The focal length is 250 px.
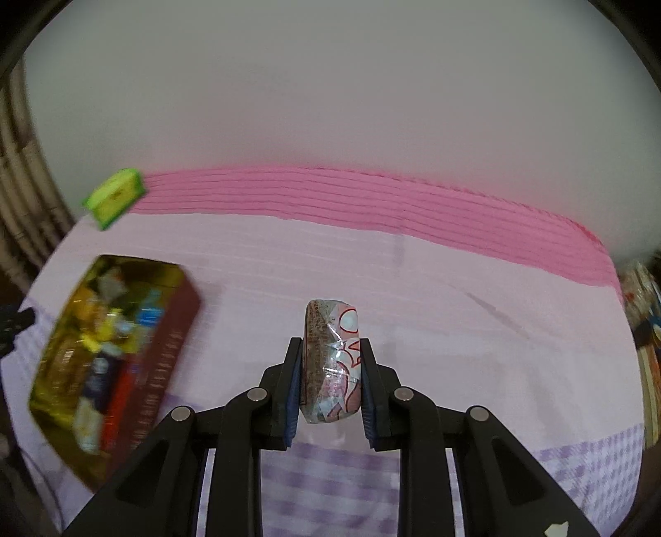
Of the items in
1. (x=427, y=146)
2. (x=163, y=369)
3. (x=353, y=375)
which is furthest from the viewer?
(x=427, y=146)

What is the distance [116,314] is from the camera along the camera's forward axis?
205 millimetres

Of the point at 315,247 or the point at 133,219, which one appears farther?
the point at 133,219

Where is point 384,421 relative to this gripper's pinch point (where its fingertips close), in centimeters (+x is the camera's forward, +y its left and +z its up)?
(-6.4, -1.4, -0.3)

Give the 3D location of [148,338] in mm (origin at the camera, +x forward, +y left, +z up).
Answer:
(161, 145, -44)

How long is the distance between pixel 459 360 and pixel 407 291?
0.281 feet

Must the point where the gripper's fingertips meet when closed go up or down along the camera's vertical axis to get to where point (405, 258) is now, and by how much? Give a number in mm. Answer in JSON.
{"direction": "up", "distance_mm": 63}

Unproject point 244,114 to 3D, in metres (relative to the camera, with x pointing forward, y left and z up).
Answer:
(0.333, 0.142, 0.271)

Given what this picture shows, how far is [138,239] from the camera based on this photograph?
1.010 ft

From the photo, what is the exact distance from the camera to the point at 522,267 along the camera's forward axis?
0.880 feet

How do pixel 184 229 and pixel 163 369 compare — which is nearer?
pixel 163 369

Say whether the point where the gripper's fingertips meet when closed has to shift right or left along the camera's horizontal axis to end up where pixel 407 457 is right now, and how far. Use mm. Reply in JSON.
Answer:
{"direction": "right", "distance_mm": 17}

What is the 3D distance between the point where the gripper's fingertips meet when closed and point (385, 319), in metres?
0.11

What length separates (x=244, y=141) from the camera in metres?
0.37

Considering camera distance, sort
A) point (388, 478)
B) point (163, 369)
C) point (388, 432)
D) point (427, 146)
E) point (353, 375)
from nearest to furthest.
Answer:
point (388, 432) < point (353, 375) < point (388, 478) < point (163, 369) < point (427, 146)

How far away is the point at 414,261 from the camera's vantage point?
27.4 centimetres

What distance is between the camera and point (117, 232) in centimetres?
32.3

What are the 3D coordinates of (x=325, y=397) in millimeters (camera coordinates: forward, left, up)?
(84, 2, -40)

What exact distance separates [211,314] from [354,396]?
0.19 meters

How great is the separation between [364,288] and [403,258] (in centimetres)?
6.1

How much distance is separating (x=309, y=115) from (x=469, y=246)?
29.2 cm

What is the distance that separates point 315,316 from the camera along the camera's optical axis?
0.10 metres

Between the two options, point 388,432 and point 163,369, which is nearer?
point 388,432

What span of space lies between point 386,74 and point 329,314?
33.5 centimetres

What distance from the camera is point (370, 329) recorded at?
0.733 feet

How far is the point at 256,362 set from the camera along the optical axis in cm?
20.3

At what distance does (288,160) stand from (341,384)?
1.296 ft
